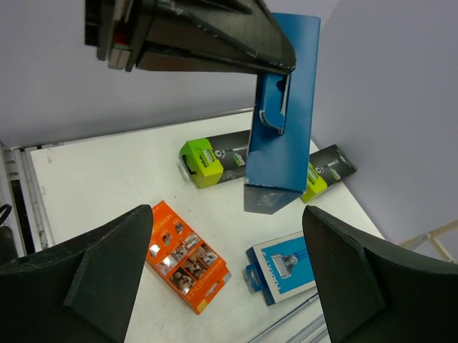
Question: Is the gripper pointing at the blue box at (277, 161) tightly enough, meaning within 0.5 in? Return JSON.
Answer: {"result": false}

Question: Hey, is the orange box at (180, 256) within 29 in of your fingertips right now? Return JSON.
Answer: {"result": true}

